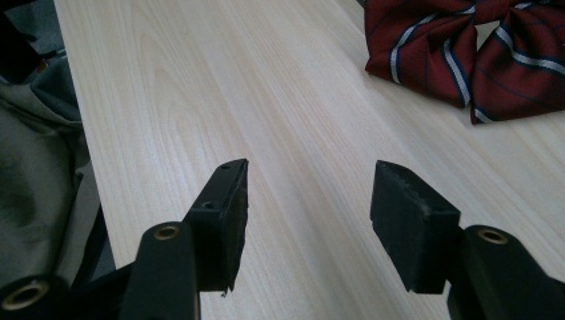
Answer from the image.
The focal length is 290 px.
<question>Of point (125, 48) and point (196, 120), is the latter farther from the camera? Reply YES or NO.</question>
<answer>NO</answer>
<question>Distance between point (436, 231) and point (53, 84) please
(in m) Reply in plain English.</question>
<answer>The actual distance between point (436, 231) and point (53, 84) is close to 0.374m.</answer>
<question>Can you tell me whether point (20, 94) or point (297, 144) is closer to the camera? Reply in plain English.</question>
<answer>Point (20, 94) and point (297, 144) differ in depth, and the closer of them is point (297, 144).</answer>
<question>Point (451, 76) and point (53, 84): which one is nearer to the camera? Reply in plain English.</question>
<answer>Of point (53, 84) and point (451, 76), the one nearer the lens is point (451, 76).</answer>
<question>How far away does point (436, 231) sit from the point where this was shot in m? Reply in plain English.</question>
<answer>The distance from the camera to point (436, 231) is 0.069m.</answer>
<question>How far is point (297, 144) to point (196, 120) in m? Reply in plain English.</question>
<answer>Straight-line distance, point (297, 144) to point (196, 120): 0.075m.</answer>
